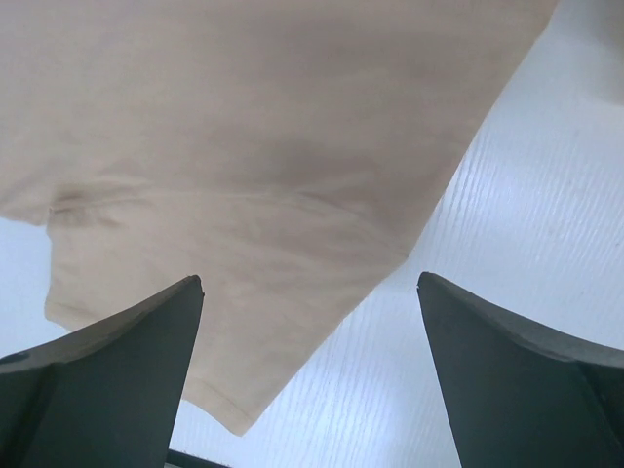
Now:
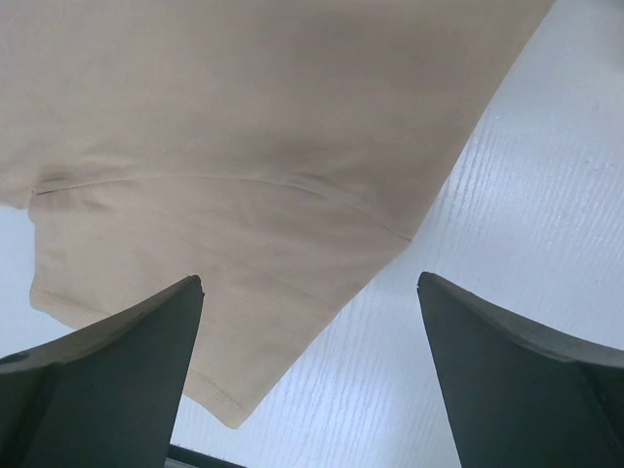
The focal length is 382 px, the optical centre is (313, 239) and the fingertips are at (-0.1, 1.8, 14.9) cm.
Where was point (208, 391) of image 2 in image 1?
[214, 399]
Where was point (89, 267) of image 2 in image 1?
[101, 281]
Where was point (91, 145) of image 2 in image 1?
[106, 165]
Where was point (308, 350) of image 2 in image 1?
[311, 360]
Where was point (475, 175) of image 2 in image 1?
[467, 194]
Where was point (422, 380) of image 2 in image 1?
[421, 386]
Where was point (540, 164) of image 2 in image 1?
[528, 184]
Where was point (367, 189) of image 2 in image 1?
[366, 208]
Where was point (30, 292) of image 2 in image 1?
[45, 305]
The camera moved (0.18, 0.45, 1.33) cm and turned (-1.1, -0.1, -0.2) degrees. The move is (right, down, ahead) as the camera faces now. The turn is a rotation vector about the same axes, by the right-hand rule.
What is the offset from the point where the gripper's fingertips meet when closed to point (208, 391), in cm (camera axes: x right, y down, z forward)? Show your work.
Match in image 1: (214, 399)
Lens distortion: small
Without the rotation = (214, 399) rotated by (1.1, 0.1, 0.2) degrees = (215, 390)
Disparity in x = 215 - 208 = 7 px, too small to triangulate
Depth ≈ 26.8 cm
Right of the camera = (x - centre x) * depth / focal length = (208 - 313) * 26.8 / 382 = -7.4 cm
Down from the camera = (y - centre y) * depth / focal length = (391 - 239) * 26.8 / 382 = 10.7 cm
Offset = (right, down, depth) - fingertips = (-7.4, 10.7, 26.8) - (-0.1, 1.8, 14.9) = (-7.3, 8.9, 11.9) cm
Between the fingers? no
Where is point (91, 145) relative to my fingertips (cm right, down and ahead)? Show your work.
Match in image 1: (106, 165)
Lens distortion: small, but the parallax is too slight for a reliable depth
Depth ≈ 22.8 cm
Right of the camera ≈ -13.4 cm
Down from the camera ≈ -5.7 cm
Offset = (right, down, depth) - fingertips = (-13.4, -5.7, 22.8) - (-0.1, 1.8, 14.9) = (-13.3, -7.5, 7.9) cm
Between the fingers? no
